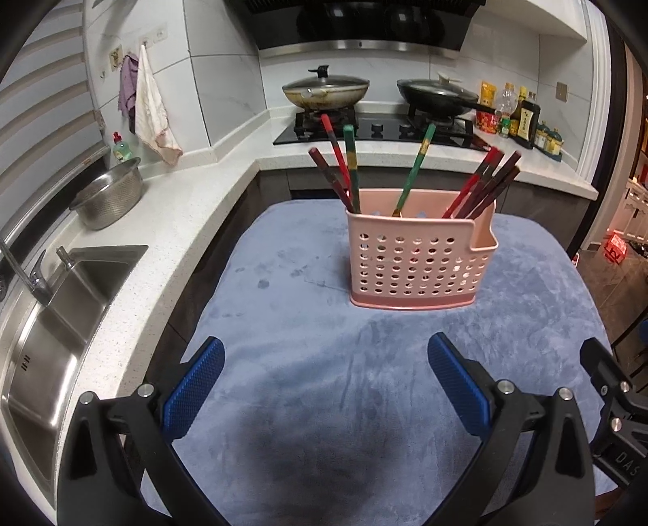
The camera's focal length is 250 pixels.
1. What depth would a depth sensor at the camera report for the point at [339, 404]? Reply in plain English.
Estimated at 9.5 inches.
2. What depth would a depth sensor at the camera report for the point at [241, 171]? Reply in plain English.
Estimated at 23.4 inches.
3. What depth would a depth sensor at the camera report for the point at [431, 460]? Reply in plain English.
Estimated at 7.0 inches.
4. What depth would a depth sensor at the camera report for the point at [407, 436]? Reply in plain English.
Estimated at 8.0 inches.
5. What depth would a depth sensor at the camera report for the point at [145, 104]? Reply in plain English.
Estimated at 18.8 inches.
